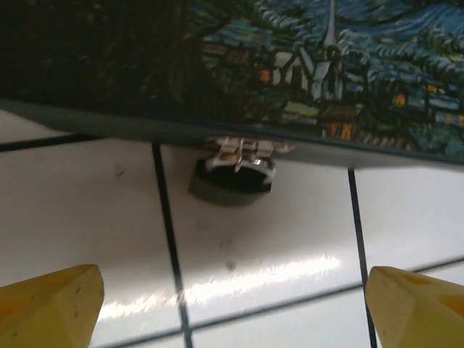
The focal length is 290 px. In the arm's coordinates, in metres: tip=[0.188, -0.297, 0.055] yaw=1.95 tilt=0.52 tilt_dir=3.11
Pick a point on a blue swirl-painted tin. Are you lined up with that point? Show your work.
Blue swirl-painted tin: pixel (304, 65)
Going straight down, the gripper lands at: (212, 245)
Offset right in the image ≈ 0.010 m
Offset up in the image ≈ 0.060 m
Image right, in the arm's axes = (cos(yaw), sin(yaw)) = (cos(1.95), sin(1.95)) = (-0.370, 0.929)
Image up, in the arm's axes = (-sin(yaw), cos(yaw)) = (-0.929, -0.370)
Move = offset right × image right + offset up × image up = 0.010 × (-0.370, 0.929) + 0.060 × (-0.929, -0.370) = (-0.059, -0.013) m
Target = tip + move = (0.188, -0.297) + (-0.059, -0.013) = (0.129, -0.310) m
Length of the move = √((-0.059)² + (-0.013)²) = 0.060 m
Lined up (within 0.02 m)? 0.060 ≥ 0.02, so no
